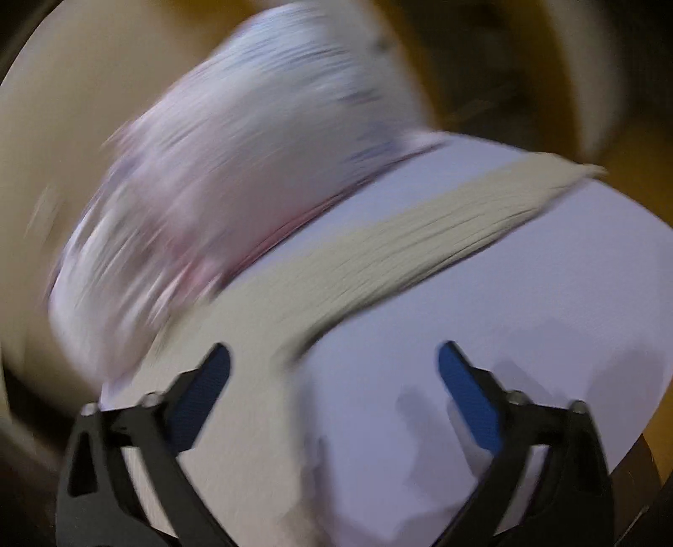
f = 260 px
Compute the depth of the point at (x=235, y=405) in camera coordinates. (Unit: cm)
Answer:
27.2
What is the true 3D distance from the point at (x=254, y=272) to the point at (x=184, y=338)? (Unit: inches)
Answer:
8.1
